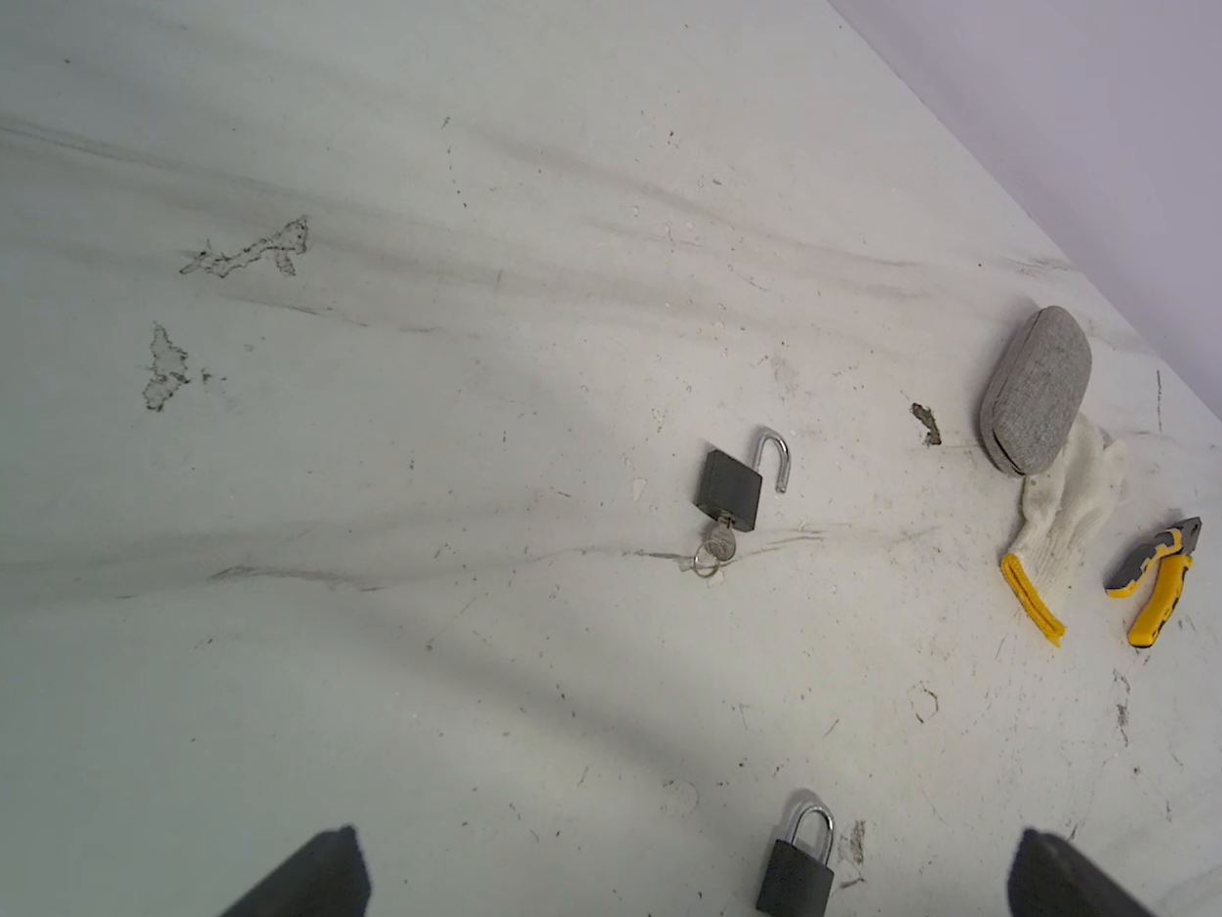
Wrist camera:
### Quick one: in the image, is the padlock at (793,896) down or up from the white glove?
Down.

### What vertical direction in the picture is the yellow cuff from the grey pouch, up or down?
Down.

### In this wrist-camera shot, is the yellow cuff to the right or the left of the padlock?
Right.

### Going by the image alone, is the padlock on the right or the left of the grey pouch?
Left.

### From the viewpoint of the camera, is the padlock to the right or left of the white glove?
Left.

